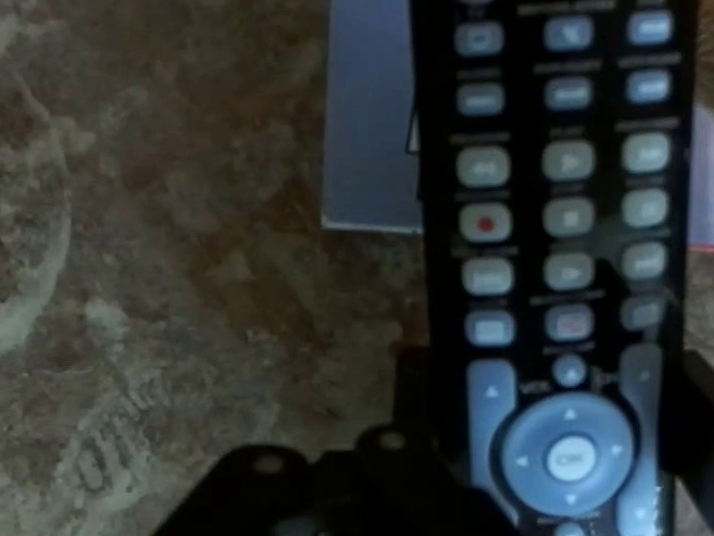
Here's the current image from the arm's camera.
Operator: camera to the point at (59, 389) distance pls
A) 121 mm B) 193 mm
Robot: B
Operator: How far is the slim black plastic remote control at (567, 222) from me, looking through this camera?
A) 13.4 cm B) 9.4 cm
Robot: A
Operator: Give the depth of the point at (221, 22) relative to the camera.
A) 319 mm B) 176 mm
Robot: B
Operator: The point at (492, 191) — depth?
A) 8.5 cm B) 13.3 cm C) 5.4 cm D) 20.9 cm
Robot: B
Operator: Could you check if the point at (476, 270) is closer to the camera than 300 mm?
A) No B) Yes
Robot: B
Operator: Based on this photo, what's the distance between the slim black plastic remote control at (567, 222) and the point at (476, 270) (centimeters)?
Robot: 1.7 cm
